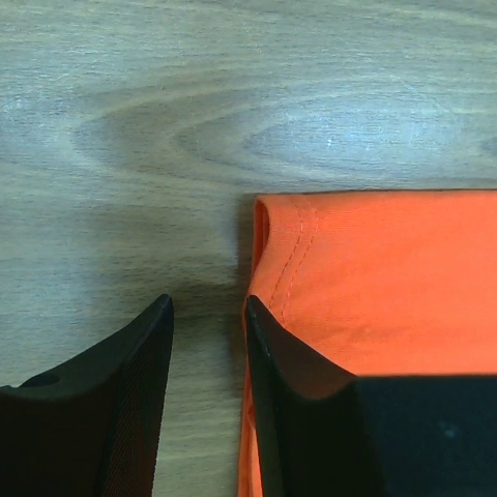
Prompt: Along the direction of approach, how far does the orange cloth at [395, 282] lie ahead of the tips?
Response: 1.4cm

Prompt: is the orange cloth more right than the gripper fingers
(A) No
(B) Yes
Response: (B) Yes

